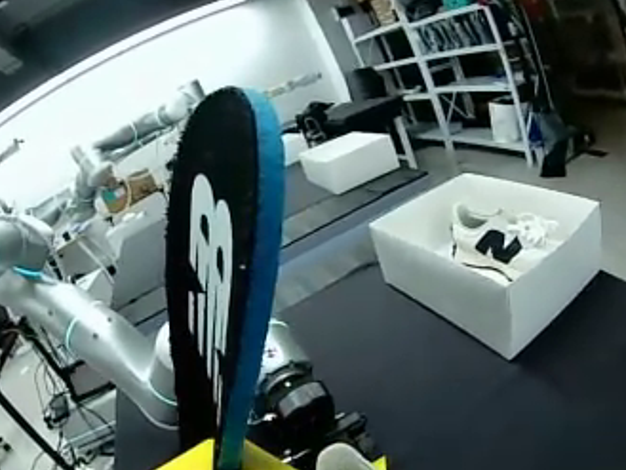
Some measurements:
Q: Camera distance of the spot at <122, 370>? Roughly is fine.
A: 0.52 meters
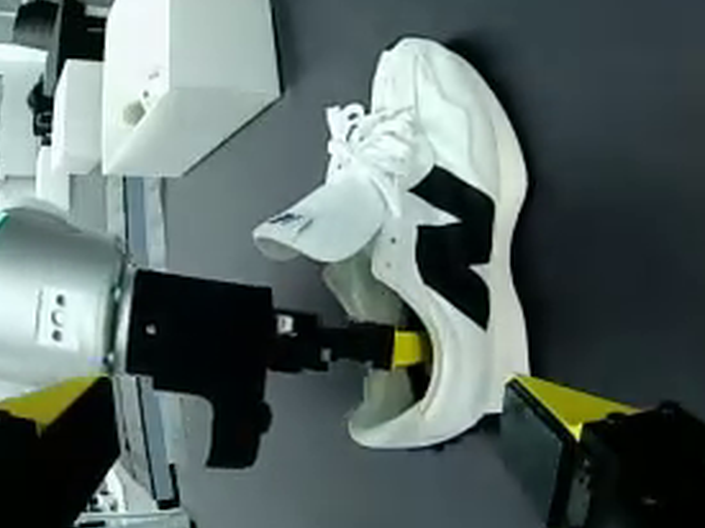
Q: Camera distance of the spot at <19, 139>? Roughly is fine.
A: 3.96 meters
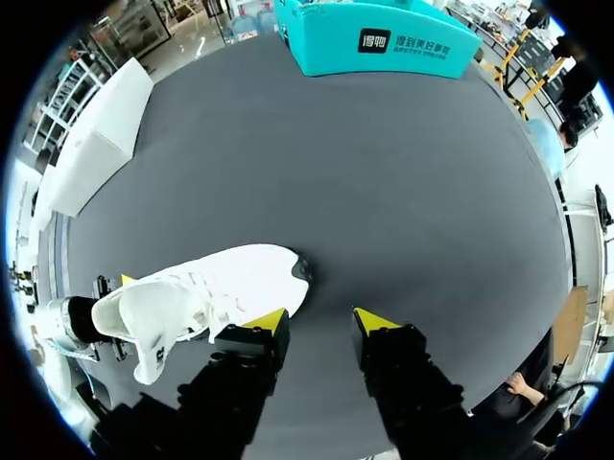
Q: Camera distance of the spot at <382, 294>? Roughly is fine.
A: 0.23 meters
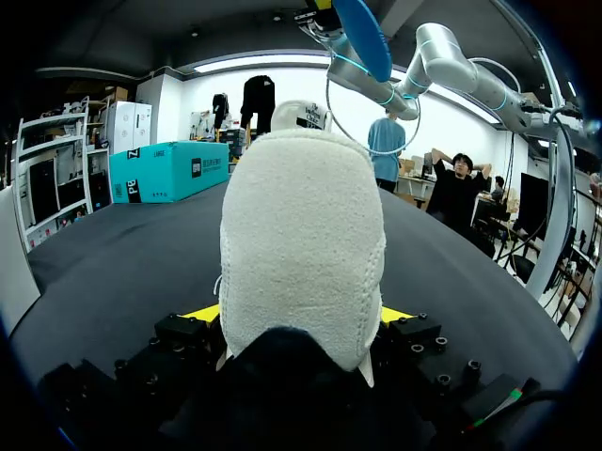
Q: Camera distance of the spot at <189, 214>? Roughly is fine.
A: 0.35 meters
